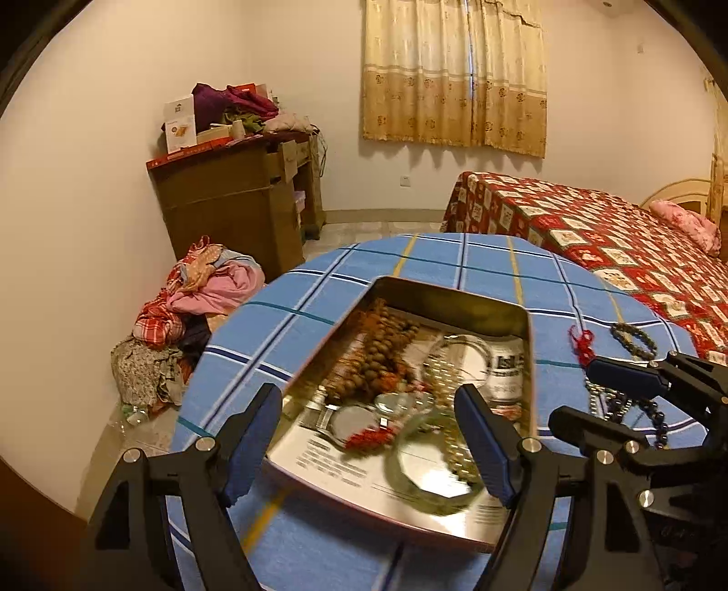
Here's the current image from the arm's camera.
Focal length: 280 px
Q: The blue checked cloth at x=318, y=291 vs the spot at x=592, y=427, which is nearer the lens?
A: It looks like the spot at x=592, y=427 is nearer.
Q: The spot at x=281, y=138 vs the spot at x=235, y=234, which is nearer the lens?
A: It looks like the spot at x=281, y=138 is nearer.
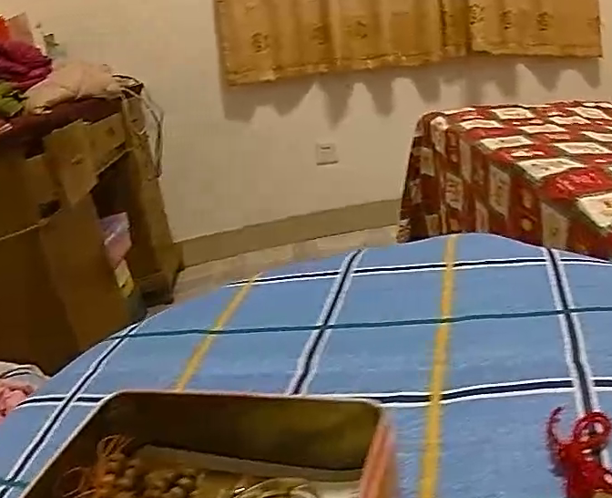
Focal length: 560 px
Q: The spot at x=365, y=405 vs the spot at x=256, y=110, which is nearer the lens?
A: It looks like the spot at x=365, y=405 is nearer.
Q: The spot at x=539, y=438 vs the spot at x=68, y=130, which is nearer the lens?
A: It looks like the spot at x=539, y=438 is nearer.
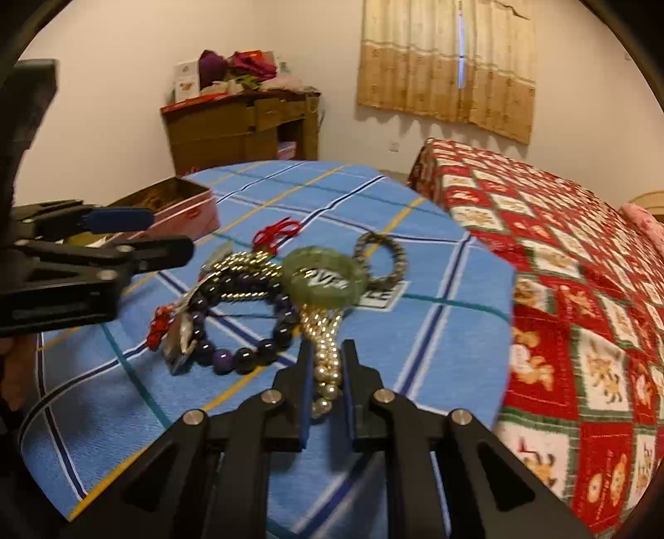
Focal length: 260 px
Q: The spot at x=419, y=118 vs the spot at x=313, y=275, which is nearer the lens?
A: It looks like the spot at x=313, y=275 is nearer.
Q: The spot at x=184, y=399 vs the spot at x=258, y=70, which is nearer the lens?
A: It looks like the spot at x=184, y=399 is nearer.
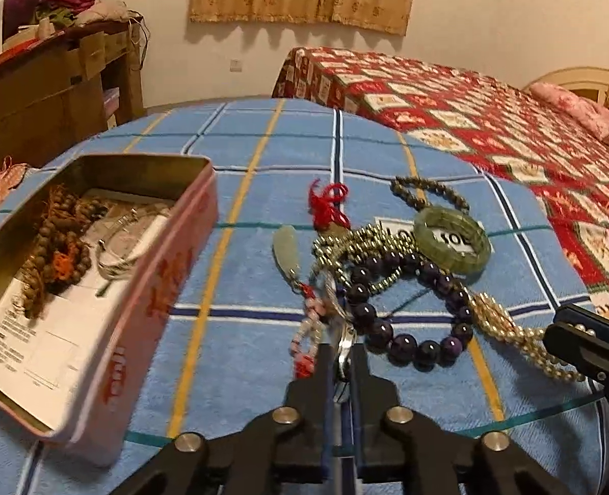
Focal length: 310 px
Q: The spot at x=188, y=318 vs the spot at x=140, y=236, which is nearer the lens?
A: It looks like the spot at x=188, y=318 is nearer.
